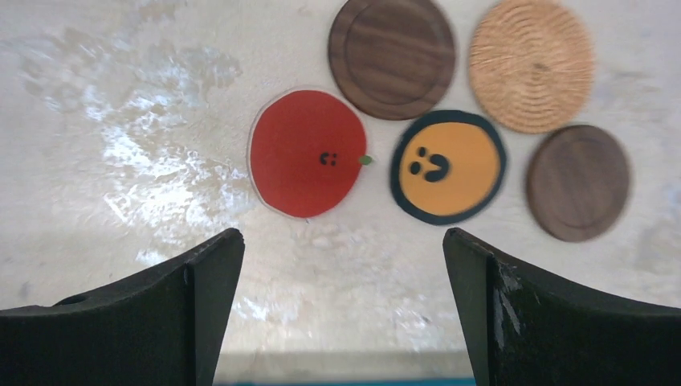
Horizontal move in the image needed to bring the brown wood coaster seen at <391, 40> to the cork coaster seen at <531, 48>: right.
Given the location of the cork coaster seen at <531, 48>, the move that brings the red coaster seen at <308, 137> there in camera terms is 6 inches to the right, 3 inches up and 1 inch forward.
In image terms, the vertical direction the brown wood coaster seen at <391, 40> must move to reach the red coaster seen at <308, 137> is down.
